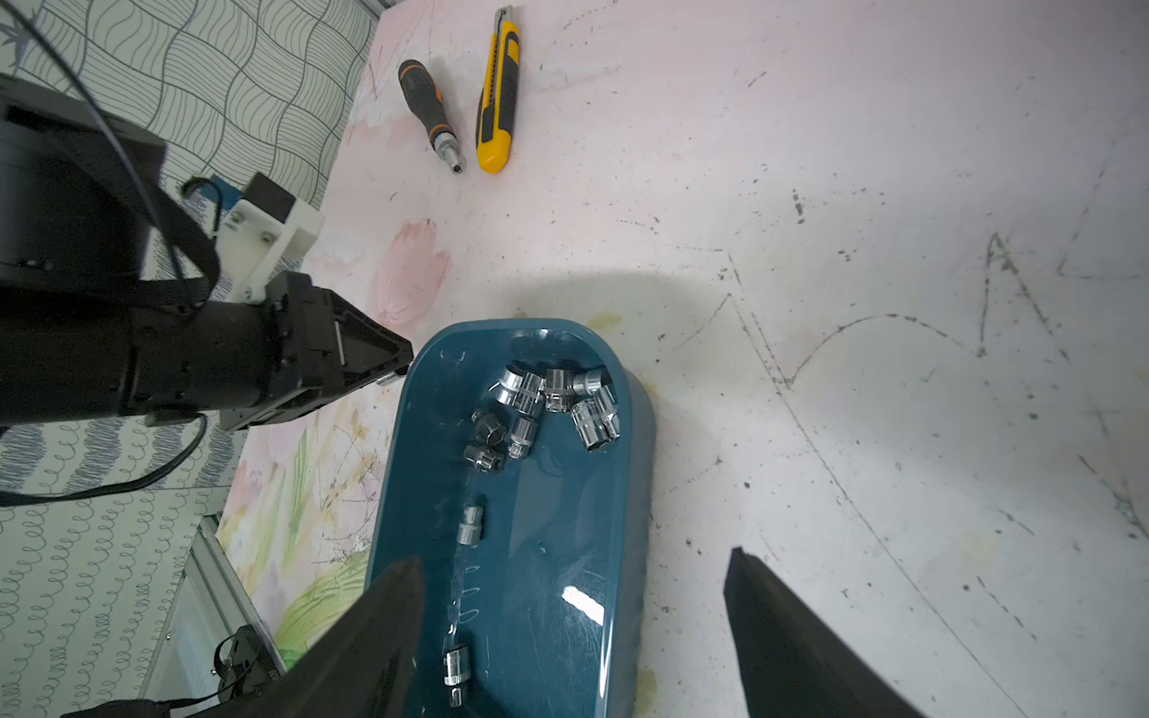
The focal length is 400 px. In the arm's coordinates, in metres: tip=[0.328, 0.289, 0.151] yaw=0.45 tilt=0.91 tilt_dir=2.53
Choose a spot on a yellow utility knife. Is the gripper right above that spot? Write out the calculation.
Yellow utility knife: at (500, 85)
Going straight down, the gripper lands at: (714, 530)
Error right in the picture ≈ -0.145 m
Error up in the picture ≈ 0.331 m
Picture right, in the arm's axes = (cos(yaw), sin(yaw)) = (cos(0.45), sin(0.45)) = (0.900, 0.435)
Picture up, in the arm's axes = (-sin(yaw), cos(yaw)) = (-0.435, 0.900)
Move = error right × picture right + error up × picture up = -0.145 × (0.900, 0.435) + 0.331 × (-0.435, 0.900) = (-0.274, 0.235) m
New position = tip + move = (0.328, 0.289) + (-0.274, 0.235) = (0.054, 0.524) m
Distance to move = √((-0.274)² + 0.235²) = 0.361 m
Lined up (within 0.02 m)? 0.361 ≥ 0.02, so no
